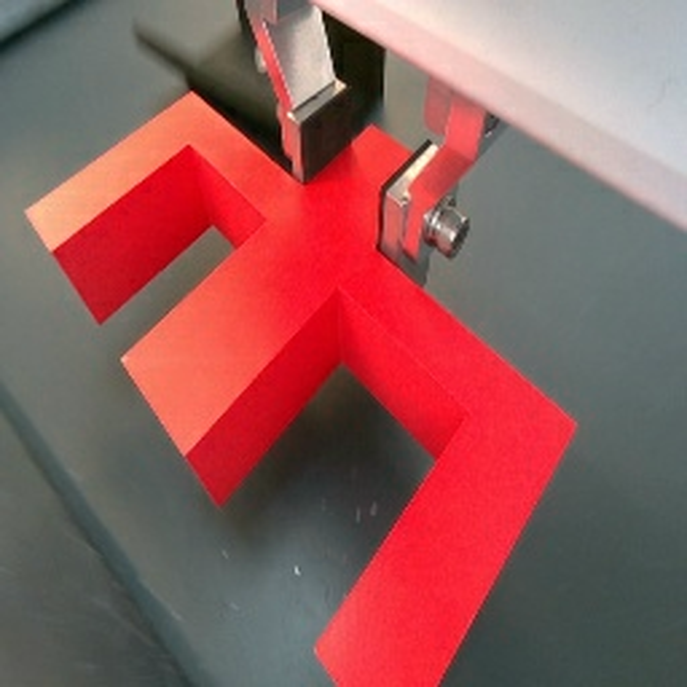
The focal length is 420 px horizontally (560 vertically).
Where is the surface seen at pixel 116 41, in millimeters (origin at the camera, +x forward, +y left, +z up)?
(311, 165, 170)

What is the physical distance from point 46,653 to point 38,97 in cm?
28.3

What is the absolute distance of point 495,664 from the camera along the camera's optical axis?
0.424 ft

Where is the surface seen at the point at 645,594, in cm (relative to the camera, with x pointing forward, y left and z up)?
(13.5, -10.1, -6.1)

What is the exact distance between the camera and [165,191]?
0.163 metres

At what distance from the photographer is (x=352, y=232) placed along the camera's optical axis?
141 millimetres

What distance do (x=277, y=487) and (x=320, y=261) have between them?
0.067 m

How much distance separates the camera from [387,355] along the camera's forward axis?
5.07 inches

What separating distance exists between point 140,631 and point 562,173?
0.245 metres

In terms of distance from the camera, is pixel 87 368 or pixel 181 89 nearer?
pixel 87 368

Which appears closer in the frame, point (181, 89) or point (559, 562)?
point (559, 562)

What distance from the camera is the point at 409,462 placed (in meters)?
0.159

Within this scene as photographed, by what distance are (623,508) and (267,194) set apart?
5.98 inches

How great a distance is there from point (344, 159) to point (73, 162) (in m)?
0.190

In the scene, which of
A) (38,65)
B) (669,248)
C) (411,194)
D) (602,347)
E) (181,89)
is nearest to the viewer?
(411,194)

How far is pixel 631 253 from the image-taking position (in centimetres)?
19.6

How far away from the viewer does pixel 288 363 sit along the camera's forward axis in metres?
0.128

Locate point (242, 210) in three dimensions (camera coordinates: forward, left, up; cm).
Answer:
(15.6, 3.5, 3.7)

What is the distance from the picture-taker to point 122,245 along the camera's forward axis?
160mm

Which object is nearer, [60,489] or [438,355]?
[438,355]

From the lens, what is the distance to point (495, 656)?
0.130m

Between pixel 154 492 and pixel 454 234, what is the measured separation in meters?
0.130

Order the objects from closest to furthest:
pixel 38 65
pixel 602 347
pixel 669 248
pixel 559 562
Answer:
1. pixel 559 562
2. pixel 602 347
3. pixel 669 248
4. pixel 38 65
